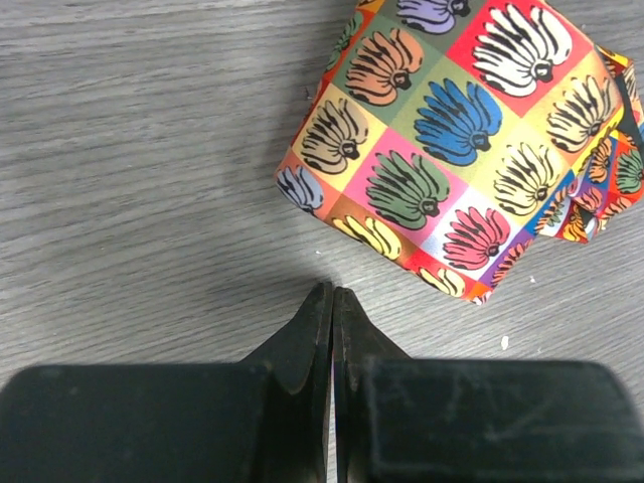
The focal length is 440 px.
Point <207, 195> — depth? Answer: 0.135 m
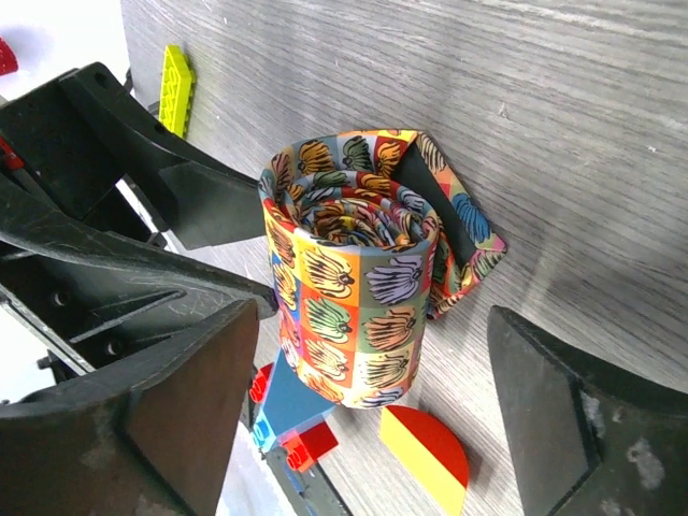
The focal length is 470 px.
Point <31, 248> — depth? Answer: 0.163 m
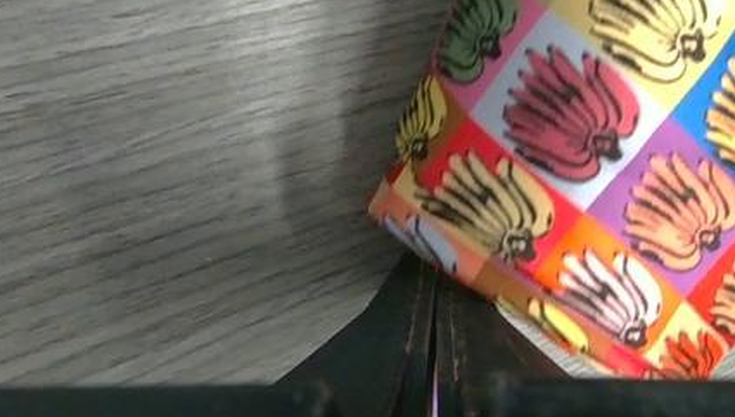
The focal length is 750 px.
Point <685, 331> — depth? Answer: 0.114 m
